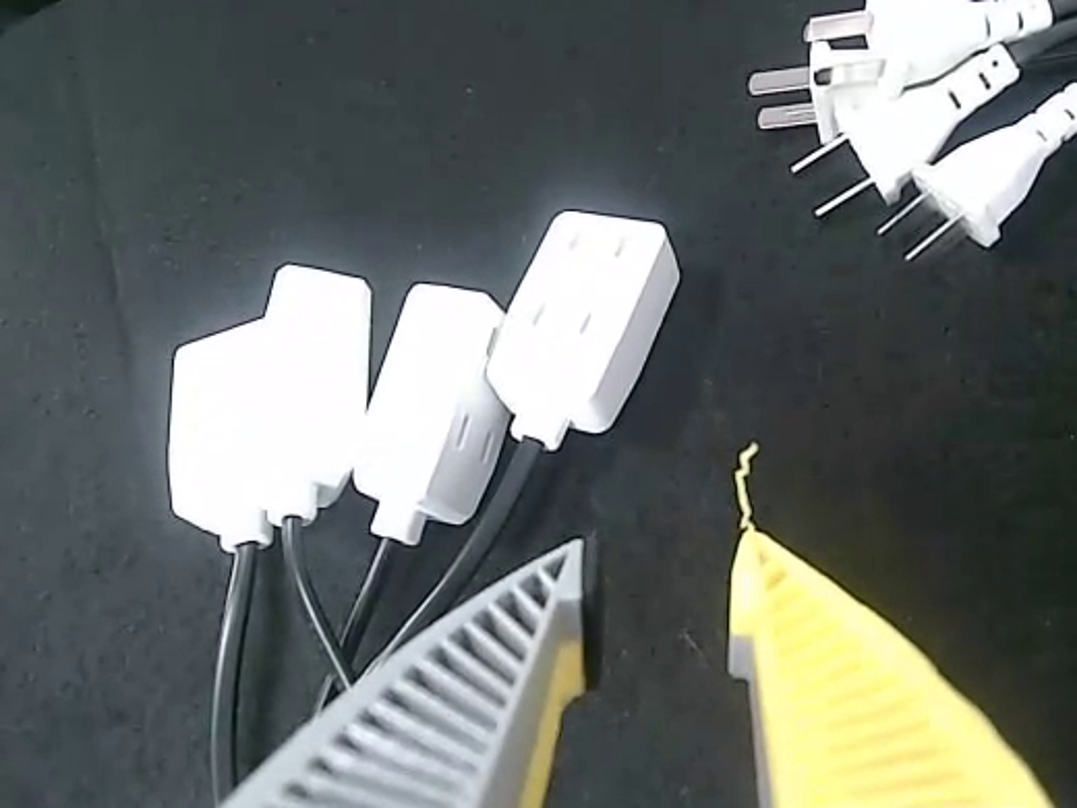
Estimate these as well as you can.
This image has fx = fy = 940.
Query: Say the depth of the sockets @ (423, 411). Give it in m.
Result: 0.204
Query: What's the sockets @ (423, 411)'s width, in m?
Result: 0.031
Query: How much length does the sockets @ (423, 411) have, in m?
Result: 0.058
